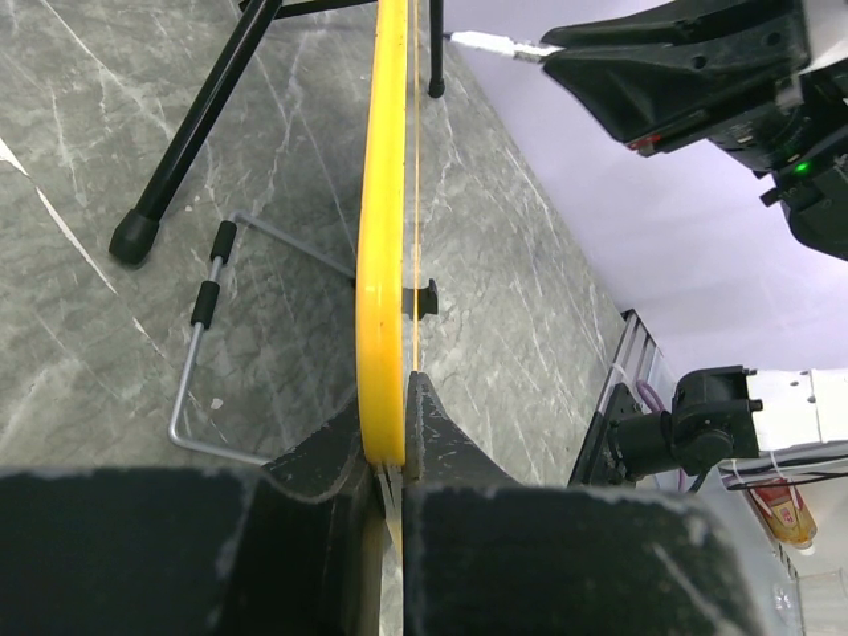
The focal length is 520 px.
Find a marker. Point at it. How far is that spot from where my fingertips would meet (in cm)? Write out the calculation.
Where the fingertips would meet: at (401, 383), depth ≈ 14.9 cm
Marker: at (498, 45), depth ≈ 27.7 cm
Ahead = object depth − fingertip depth = 27.7 − 14.9 = 12.8 cm
Right of the fingertips ≈ 4.7 cm
Down from the fingertips ≈ -16.6 cm
Distance = √(ahead² + right² + down²) = √(12.8² + 4.7² + (-16.6)²) = 21.5 cm
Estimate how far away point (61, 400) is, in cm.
22.9
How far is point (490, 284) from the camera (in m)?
0.530
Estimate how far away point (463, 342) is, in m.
0.458
